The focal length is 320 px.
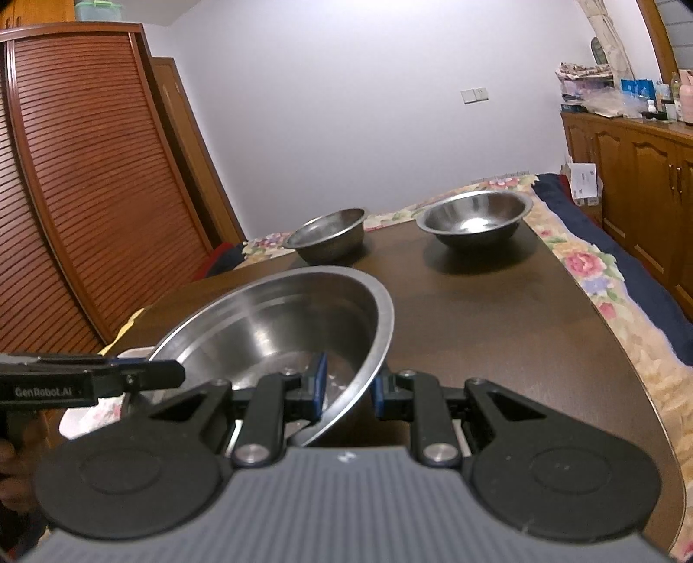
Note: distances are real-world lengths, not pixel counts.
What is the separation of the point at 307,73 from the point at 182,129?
3.314ft

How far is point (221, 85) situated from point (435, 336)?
2.569m

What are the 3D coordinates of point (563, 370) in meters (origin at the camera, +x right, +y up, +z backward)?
(0.127, -0.052, -0.154)

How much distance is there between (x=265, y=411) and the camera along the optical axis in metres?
0.076

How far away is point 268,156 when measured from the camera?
7.282 ft

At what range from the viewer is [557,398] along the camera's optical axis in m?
0.141

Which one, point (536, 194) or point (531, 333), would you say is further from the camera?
point (536, 194)

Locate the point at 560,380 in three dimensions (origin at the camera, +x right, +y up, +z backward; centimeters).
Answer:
(12.2, -5.6, -14.9)

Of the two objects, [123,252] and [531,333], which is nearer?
[531,333]

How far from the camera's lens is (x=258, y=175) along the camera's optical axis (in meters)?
2.314

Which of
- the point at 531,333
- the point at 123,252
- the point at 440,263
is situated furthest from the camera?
the point at 123,252

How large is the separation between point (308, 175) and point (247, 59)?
104.7 cm

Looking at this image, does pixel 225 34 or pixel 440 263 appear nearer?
pixel 440 263

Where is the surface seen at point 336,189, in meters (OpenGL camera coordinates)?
(-0.097, 0.687, -2.252)

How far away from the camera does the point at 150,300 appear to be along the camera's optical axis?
1062 millimetres

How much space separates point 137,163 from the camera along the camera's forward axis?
1.049m

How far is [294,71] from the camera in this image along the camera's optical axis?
72.70 inches

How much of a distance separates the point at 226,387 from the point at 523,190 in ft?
4.403

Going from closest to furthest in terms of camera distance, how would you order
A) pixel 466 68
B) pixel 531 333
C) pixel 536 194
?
pixel 531 333 < pixel 536 194 < pixel 466 68

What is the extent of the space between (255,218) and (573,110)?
249.9 cm

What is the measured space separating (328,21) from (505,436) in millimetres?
2391

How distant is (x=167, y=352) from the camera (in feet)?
0.603

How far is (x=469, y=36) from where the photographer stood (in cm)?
149.1
